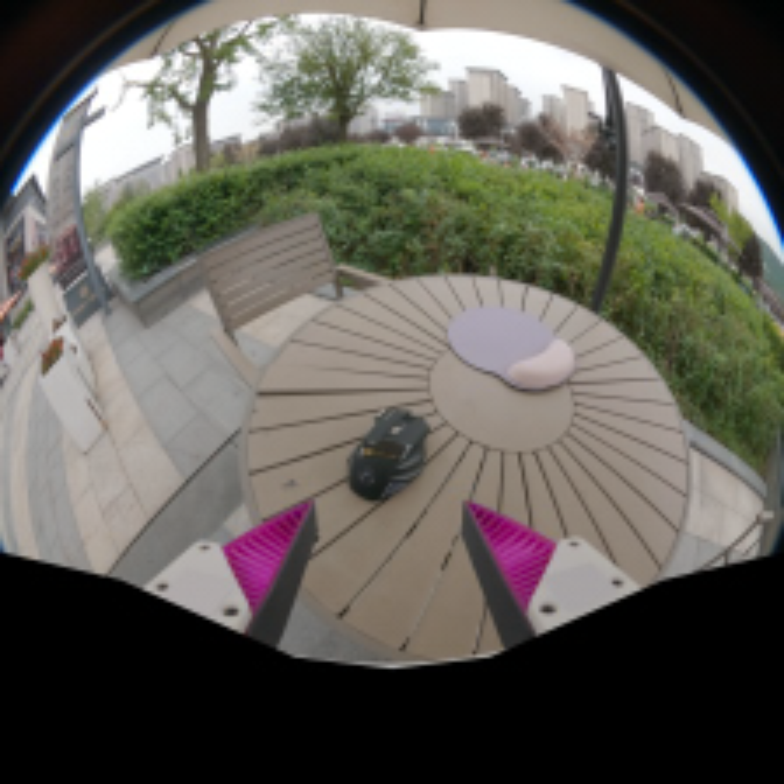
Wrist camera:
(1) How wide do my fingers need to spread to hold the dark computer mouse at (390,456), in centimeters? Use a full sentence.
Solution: The real-world width of the dark computer mouse at (390,456) is close to 7.4 centimeters.
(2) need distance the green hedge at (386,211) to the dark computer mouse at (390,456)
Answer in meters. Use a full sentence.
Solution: The actual distance between the green hedge at (386,211) and the dark computer mouse at (390,456) is close to 2.285 meters.
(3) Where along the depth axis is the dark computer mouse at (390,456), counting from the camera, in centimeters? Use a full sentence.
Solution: Seen from the camera, the dark computer mouse at (390,456) lies at a depth of 34.5 centimeters.
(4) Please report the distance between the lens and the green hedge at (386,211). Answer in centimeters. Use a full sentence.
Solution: The estimated depth of the green hedge at (386,211) from the camera is 209.5 centimeters.
